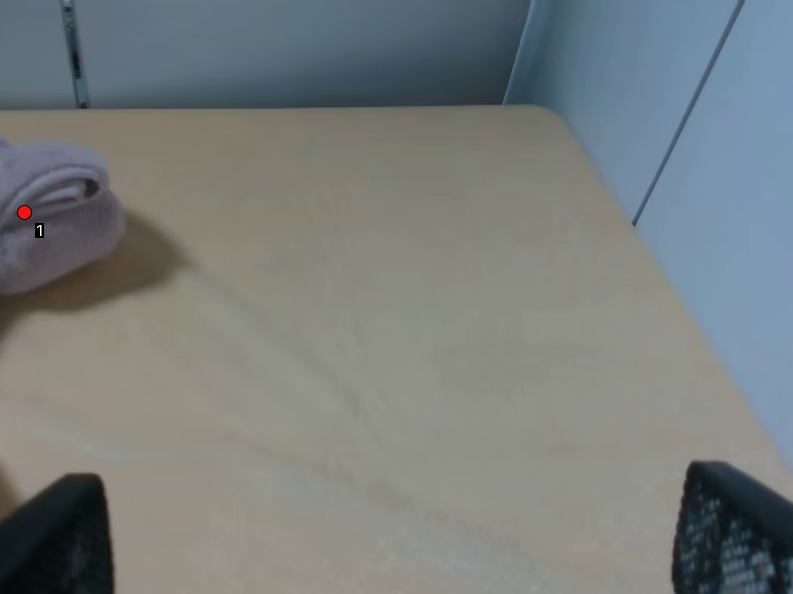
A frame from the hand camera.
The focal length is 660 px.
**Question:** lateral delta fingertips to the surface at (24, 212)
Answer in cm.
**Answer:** 22.3 centimetres left.

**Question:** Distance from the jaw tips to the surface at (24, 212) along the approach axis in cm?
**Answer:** 33.8 centimetres or so.

